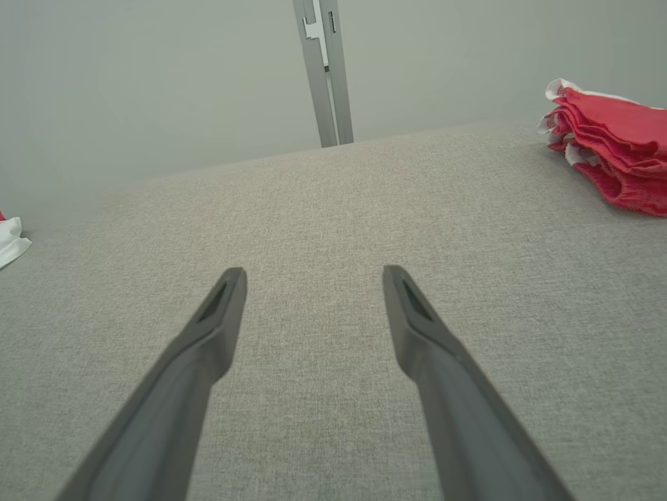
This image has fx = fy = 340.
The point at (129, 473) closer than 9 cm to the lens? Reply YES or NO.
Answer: YES
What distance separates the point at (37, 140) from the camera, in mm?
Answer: About 772 mm from the camera.
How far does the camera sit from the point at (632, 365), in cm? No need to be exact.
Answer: It's about 18 cm away.
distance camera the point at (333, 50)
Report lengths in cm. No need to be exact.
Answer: I'd say 67 cm.
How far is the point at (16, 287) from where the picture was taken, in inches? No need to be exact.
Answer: Maybe 12 in.
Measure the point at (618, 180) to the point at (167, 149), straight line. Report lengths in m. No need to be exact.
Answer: About 0.83 m.
